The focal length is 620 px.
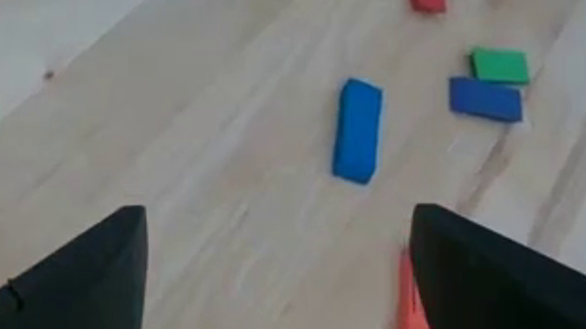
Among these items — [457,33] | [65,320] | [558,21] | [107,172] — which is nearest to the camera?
[65,320]

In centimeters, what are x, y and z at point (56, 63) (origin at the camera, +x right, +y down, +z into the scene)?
(-9.7, -4.1, 24.0)

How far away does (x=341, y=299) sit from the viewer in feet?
0.957

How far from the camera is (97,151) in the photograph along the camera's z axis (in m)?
0.244

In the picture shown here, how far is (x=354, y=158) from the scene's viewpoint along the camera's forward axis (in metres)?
0.305

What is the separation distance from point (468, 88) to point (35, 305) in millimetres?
322

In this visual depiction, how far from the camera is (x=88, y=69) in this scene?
24.7 cm

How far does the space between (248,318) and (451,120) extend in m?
0.163

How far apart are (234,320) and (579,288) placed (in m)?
0.200

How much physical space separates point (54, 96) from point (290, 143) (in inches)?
4.34

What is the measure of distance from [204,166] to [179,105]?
0.095 feet

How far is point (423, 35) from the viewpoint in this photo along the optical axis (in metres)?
0.352

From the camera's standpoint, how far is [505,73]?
1.222 feet

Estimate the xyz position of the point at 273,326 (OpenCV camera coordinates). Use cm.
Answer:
(-0.9, 7.0, 27.1)

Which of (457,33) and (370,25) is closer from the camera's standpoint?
(370,25)

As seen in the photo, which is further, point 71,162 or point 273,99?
point 273,99

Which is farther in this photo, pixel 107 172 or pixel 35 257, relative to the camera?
pixel 107 172

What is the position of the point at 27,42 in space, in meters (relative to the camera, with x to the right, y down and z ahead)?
(-0.107, -0.049, 0.236)

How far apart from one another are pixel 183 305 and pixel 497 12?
0.267m

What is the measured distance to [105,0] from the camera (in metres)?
0.256

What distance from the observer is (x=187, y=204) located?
0.260 meters

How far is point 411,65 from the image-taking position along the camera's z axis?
13.51 inches

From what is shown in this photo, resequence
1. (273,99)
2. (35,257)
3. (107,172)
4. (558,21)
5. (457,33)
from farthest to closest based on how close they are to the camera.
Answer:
1. (558,21)
2. (457,33)
3. (273,99)
4. (107,172)
5. (35,257)
